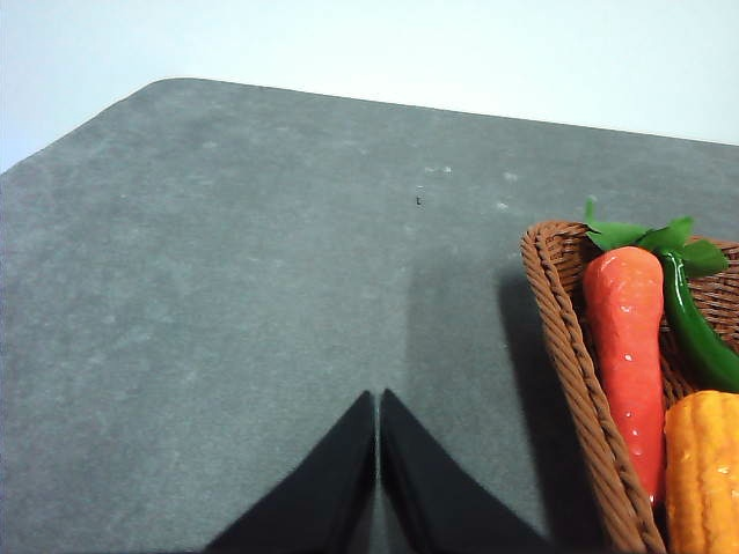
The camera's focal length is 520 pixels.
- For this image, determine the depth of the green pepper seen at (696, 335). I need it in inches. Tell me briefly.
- The camera is 11.3 inches from the green pepper seen at (696, 335).
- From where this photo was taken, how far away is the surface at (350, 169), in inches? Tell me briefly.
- The depth is 20.7 inches.
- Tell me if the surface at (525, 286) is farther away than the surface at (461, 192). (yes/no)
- no
